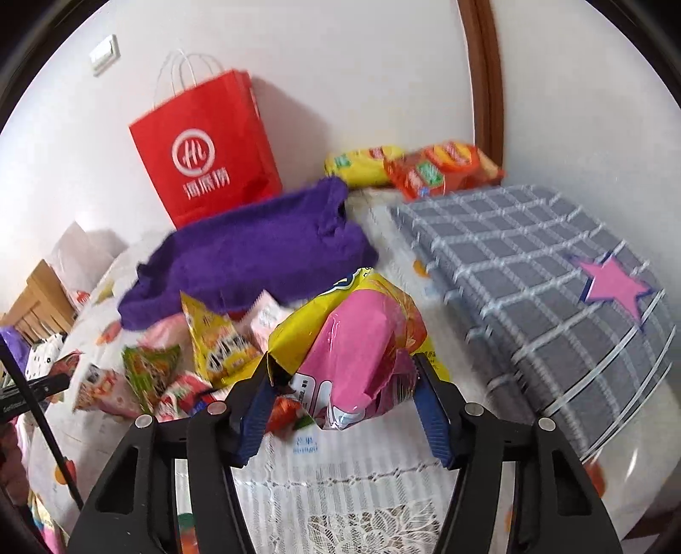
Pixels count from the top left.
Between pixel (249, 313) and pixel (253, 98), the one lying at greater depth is pixel (253, 98).
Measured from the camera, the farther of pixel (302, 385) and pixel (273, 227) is pixel (273, 227).
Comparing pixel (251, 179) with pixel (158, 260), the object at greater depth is pixel (251, 179).
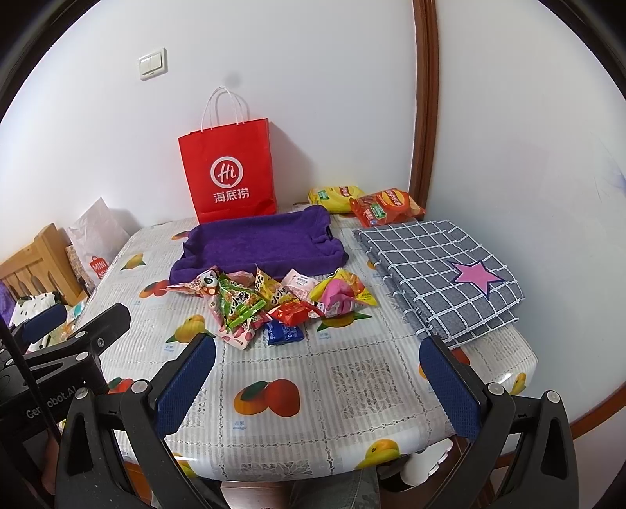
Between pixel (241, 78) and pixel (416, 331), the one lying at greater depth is pixel (241, 78).
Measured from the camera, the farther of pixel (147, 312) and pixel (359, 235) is pixel (359, 235).
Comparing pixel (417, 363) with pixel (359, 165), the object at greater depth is pixel (359, 165).
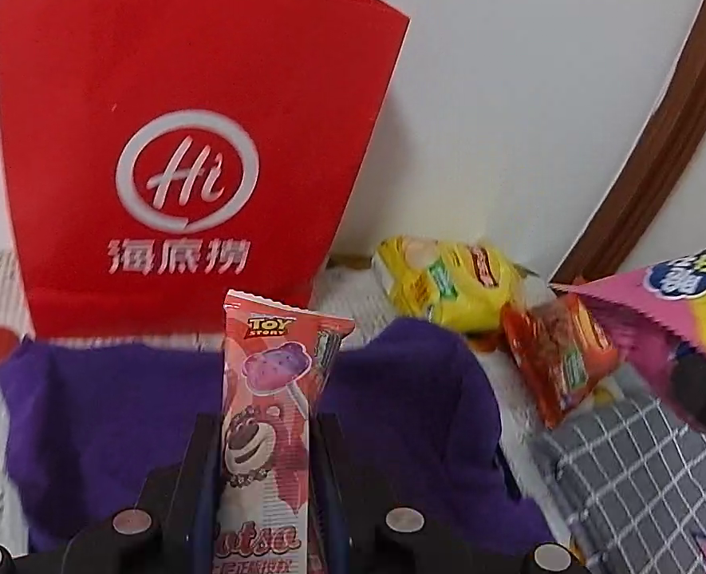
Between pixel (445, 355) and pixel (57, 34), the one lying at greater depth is pixel (445, 355).
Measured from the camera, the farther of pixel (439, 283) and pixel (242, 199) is pixel (439, 283).
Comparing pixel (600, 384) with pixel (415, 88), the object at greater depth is pixel (600, 384).
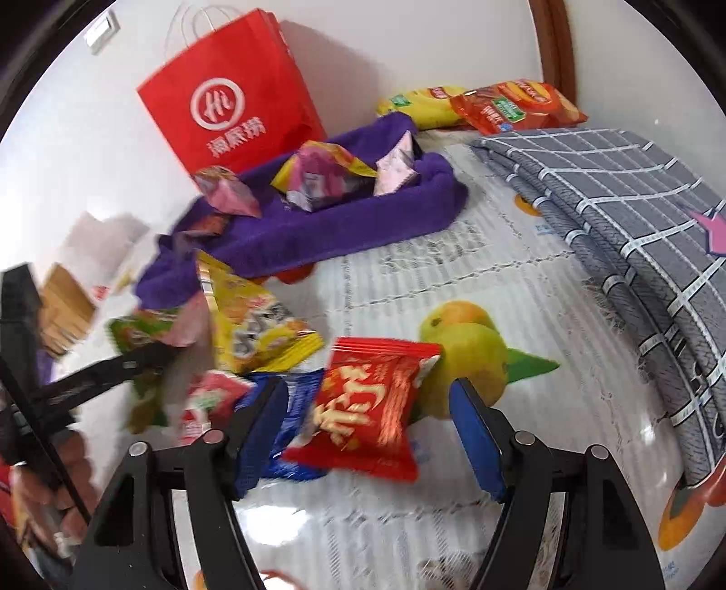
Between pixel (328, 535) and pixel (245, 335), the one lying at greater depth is pixel (245, 335).
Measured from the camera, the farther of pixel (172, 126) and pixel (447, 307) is pixel (172, 126).
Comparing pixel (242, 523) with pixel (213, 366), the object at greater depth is pixel (213, 366).
